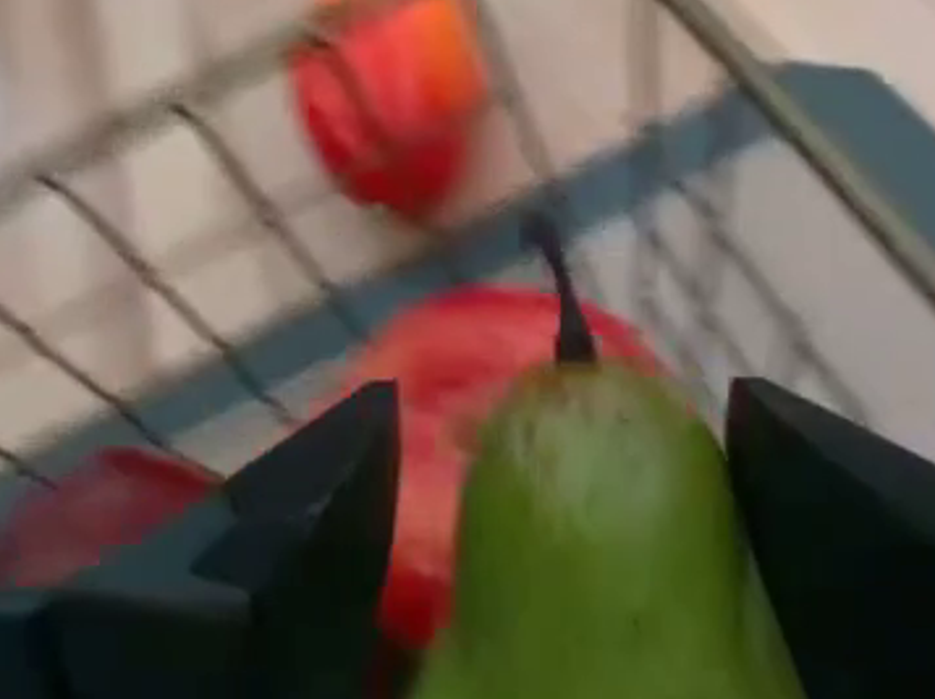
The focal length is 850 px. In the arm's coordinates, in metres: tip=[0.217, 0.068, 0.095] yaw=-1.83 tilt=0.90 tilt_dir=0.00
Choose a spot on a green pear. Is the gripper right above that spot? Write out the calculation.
Green pear: at (595, 524)
Spot straight below the gripper: (562, 411)
Gap right in the picture: about 0.007 m
Gap up in the picture: about -0.019 m
Picture right, in the arm's axes = (cos(yaw), sin(yaw)) = (cos(-1.83), sin(-1.83)) = (-0.256, -0.967)
Picture up, in the arm's axes = (-sin(yaw), cos(yaw)) = (0.967, -0.256)
Move = gap right * picture right + gap up * picture up = 0.007 * (-0.256, -0.967) + (-0.019) * (0.967, -0.256) = (-0.020, -0.002) m
New position = tip + move = (0.217, 0.068) + (-0.020, -0.002) = (0.197, 0.066) m
Length of the move = sqrt((-0.020)^2 + (-0.002)^2) = 0.02010 m
Lined up (within 0.02 m)? 0.02010 >= 0.02, so no
